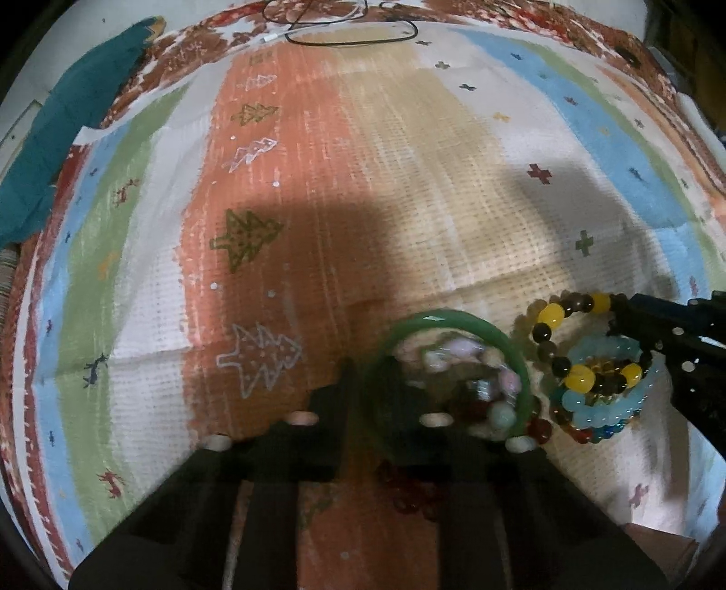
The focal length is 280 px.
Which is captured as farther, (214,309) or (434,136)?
(434,136)

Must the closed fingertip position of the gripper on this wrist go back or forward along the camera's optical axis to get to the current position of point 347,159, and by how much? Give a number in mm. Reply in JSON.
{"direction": "forward", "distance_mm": 26}

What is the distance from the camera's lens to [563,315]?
110mm

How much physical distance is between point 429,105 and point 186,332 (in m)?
0.225

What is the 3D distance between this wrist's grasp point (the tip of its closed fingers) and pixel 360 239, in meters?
0.065

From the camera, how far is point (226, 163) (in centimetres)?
16.1

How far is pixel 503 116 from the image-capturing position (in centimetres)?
16.9

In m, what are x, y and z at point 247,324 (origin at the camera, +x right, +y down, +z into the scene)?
(-0.057, 0.012, 0.124)

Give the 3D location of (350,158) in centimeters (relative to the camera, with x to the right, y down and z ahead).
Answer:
(-1.0, -8.7, 15.7)

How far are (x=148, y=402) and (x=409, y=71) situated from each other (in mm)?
323

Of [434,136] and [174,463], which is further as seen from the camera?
[434,136]

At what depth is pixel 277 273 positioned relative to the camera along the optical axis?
0.132 metres

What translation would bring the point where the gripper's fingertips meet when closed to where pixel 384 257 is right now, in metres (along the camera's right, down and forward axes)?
(0.008, -0.055, 0.003)

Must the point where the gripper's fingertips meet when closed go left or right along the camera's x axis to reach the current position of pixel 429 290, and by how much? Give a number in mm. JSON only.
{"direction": "right", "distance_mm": 29}

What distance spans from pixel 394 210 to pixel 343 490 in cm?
13.7

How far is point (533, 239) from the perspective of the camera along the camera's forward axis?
0.132 meters

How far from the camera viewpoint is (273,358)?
4.65 inches

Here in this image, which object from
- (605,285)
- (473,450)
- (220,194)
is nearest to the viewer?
(473,450)

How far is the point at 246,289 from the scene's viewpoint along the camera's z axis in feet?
0.425

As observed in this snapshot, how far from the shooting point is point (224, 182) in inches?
6.07

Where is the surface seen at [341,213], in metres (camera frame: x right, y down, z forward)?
(-0.014, -0.046, 0.144)

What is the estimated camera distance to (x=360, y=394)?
112 millimetres

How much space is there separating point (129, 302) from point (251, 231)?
0.097m

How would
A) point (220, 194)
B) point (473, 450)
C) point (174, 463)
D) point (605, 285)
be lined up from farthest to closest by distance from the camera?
point (220, 194), point (605, 285), point (174, 463), point (473, 450)

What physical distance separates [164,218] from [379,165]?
0.150 meters

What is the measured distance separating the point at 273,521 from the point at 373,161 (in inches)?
6.83

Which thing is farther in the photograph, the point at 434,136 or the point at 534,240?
the point at 434,136
